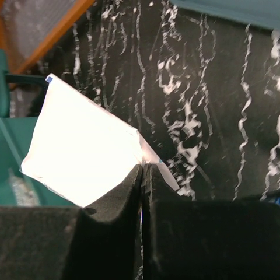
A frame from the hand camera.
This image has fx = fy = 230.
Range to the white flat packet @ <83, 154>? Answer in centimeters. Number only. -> 15.7
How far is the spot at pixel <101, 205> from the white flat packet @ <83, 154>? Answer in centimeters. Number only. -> 8.2
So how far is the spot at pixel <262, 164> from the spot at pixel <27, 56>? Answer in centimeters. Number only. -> 47.3
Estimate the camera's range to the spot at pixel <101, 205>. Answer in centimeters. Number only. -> 8.1
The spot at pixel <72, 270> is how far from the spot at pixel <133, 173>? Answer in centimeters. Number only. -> 8.6
